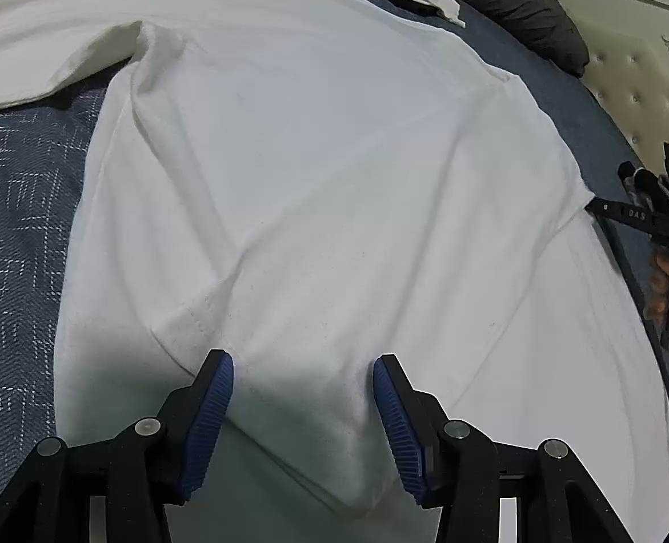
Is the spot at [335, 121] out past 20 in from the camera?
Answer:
No.
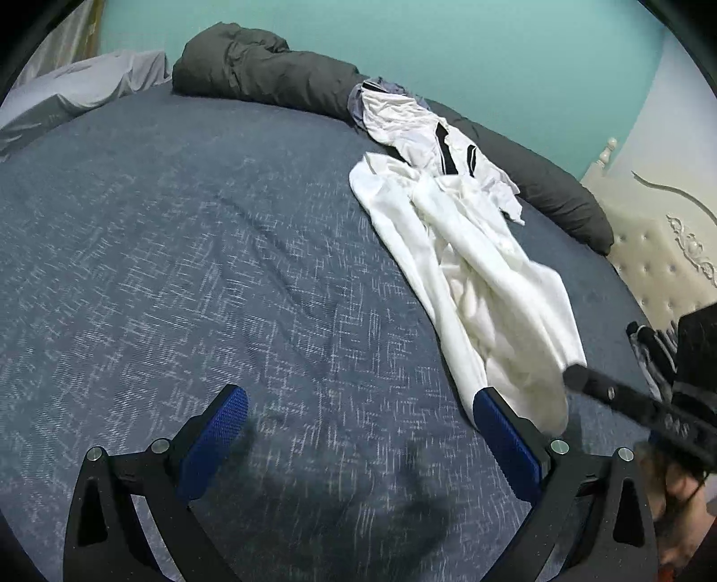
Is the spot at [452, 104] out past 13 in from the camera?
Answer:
Yes.
